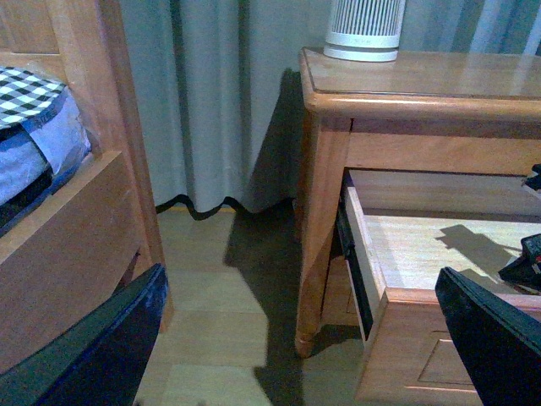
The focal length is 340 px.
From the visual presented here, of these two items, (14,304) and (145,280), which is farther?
(14,304)

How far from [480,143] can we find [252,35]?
54.5cm

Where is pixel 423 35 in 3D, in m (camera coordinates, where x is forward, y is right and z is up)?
(0.736, 0.339, 0.378)

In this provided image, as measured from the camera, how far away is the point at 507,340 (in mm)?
74

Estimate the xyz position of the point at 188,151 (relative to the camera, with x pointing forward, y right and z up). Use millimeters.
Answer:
(931, -224, 154)

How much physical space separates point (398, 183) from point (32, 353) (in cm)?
44.1

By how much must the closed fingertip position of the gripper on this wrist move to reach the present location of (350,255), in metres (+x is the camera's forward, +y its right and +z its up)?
(0.269, 0.079, -0.031)

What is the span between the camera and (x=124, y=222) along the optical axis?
491 millimetres

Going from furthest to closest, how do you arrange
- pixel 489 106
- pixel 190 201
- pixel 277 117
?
pixel 190 201 → pixel 277 117 → pixel 489 106

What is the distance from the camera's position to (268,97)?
2.728 ft

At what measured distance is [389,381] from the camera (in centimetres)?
28.8

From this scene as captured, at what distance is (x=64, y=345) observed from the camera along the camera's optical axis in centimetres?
6.7

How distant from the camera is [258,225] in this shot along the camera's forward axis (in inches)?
39.05

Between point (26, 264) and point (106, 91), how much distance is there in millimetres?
236

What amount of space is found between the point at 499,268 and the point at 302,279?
267mm

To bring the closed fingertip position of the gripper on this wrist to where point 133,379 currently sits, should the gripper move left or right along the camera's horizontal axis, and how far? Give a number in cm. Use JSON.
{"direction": "left", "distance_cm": 4.3}

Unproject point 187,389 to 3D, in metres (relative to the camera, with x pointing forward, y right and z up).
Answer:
(0.576, -0.143, -0.312)

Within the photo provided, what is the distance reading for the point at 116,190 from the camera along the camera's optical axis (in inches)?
18.03

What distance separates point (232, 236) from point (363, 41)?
1.909 ft

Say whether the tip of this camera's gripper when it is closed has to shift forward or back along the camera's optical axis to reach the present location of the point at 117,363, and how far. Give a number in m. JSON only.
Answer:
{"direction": "back", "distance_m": 0.026}

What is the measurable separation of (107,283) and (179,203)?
0.66 meters

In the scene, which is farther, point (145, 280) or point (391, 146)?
point (391, 146)

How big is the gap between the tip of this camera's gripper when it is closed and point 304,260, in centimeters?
41.9

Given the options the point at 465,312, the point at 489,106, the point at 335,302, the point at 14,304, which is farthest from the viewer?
the point at 335,302

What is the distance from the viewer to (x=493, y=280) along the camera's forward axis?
36.6 cm

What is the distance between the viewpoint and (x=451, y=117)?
37.6cm
